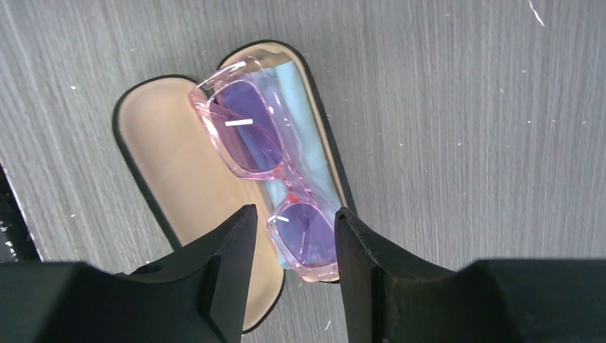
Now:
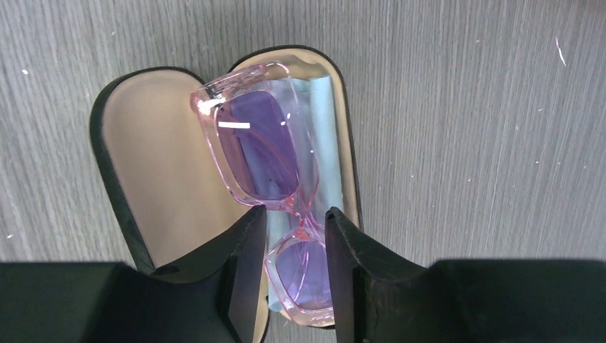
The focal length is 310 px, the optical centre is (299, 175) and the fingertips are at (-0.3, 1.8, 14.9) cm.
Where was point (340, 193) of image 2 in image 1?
[324, 160]
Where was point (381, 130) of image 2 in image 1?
[365, 105]
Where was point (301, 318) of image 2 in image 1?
[311, 276]
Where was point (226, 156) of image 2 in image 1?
[221, 139]
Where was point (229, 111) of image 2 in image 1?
[223, 104]
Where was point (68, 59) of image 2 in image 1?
[102, 74]
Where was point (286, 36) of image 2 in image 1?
[270, 33]
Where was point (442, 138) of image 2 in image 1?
[426, 107]
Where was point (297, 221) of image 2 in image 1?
[288, 187]
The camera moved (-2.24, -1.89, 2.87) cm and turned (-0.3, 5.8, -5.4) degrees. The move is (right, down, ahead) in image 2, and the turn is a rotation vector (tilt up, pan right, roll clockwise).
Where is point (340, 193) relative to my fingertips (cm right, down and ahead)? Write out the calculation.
Match in image 1: (324, 160)
Lens distortion: small
With the camera's turn undone = (324, 160) rotated by (0.3, -5.8, 5.4) degrees = (294, 159)
Parallax in x = 294 - 340 = -46 px
Pixels from centre = 294 - 299 = -5 px
Depth = (focal length * move right - pixels from centre * move ahead) / parallax = (310 * (-2.24) - (-5) * 2.87) / (-46) = (-694.4 - (-14.35)) / (-46) = -680.05 / (-46) = 14.8 cm
Right of the camera = (x - centre x) * depth / focal length = (340 - 299) * 14.8 / 310 = 2.0 cm
Down from the camera = (y - centre y) * depth / focal length = (193 - 175) * 14.8 / 310 = 0.9 cm
From the fingertips = (right, down, depth) - fingertips = (2.0, 0.9, 14.8) - (-0.3, 1.8, 14.9) = (2.3, -0.9, -0.1) cm
Between the fingers? maybe
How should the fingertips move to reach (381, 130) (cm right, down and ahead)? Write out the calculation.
Match in image 1: (365, 105)
Lens distortion: small
With the camera's turn undone = (365, 105) rotated by (0.3, -5.8, 5.4) degrees = (339, 109)
Parallax in x = 339 - 381 = -42 px
Pixels from centre = 339 - 299 = 40 px
Depth = (focal length * move right - pixels from centre * move ahead) / parallax = (310 * (-2.24) - 40 * 2.87) / (-42) = (-694.4 - 114.8) / (-42) = -809.2 / (-42) = 19.3 cm
Right of the camera = (x - centre x) * depth / focal length = (381 - 299) * 19.3 / 310 = 5.1 cm
Down from the camera = (y - centre y) * depth / focal length = (130 - 175) * 19.3 / 310 = -2.8 cm
From the fingertips = (right, down, depth) - fingertips = (5.1, -2.8, 19.3) - (-0.3, 1.8, 14.9) = (5.4, -4.6, 4.4) cm
Between the fingers? no
